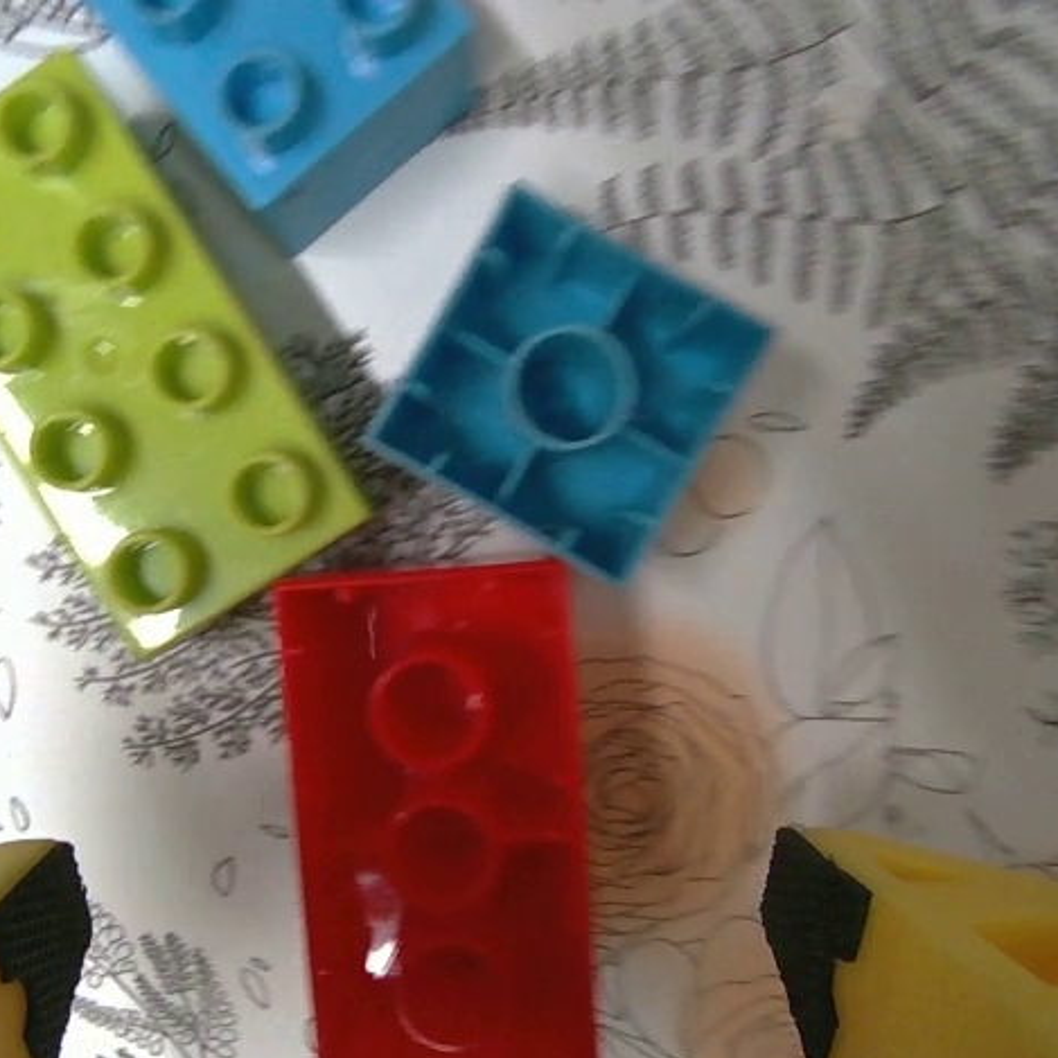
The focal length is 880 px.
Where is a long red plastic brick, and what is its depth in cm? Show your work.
Position in the image: (445, 835)
Endpoints: (298, 841), (584, 819)
Size in pixels = sqrt((584 - 298)**2 + (841 - 819)**2) = 287 px
Actual size ~ 3.2 cm
Distance from the camera = focal length * actual size / size in pixels = 880 * 3.2 / 287 = 9.8 cm
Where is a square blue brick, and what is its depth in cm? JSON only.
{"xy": [574, 384], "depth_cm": 10.0}
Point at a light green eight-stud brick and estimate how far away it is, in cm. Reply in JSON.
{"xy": [104, 350], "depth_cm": 10.0}
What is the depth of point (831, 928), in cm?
8.2
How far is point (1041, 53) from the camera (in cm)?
10.9
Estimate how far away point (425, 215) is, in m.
0.115
